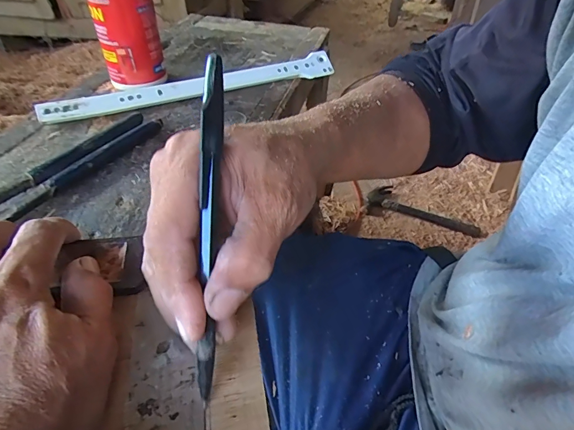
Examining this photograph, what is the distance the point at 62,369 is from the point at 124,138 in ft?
0.837

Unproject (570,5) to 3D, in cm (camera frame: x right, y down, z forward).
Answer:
(17.1, -12.6, 22.4)

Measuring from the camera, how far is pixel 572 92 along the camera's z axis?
0.718 ft

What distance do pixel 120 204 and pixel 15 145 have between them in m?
0.152

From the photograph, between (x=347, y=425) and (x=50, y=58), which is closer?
(x=347, y=425)

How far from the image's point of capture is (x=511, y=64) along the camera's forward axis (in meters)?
0.269

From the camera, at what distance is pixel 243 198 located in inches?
6.75

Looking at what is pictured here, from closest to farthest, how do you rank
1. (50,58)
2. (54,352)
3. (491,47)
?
(54,352)
(491,47)
(50,58)

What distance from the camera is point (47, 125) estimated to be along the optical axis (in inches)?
15.35

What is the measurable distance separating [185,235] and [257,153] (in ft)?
0.163

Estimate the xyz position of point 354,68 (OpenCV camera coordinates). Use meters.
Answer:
(0.297, -0.641, 1.635)

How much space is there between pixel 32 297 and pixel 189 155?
95 mm

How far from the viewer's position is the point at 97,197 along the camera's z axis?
0.310 meters

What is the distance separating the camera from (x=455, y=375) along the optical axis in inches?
12.23

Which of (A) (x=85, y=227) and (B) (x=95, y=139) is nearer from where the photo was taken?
(A) (x=85, y=227)

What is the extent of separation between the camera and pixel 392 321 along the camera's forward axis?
1.426 ft

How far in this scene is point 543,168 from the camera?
0.226m

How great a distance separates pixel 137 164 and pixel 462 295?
0.316 m

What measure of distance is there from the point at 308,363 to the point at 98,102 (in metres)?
0.372

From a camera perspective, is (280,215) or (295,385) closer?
(280,215)

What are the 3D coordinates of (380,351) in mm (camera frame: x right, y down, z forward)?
(107, 156, 426)

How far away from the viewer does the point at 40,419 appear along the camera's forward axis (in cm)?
13.6

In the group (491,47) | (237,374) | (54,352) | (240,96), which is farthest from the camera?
(240,96)
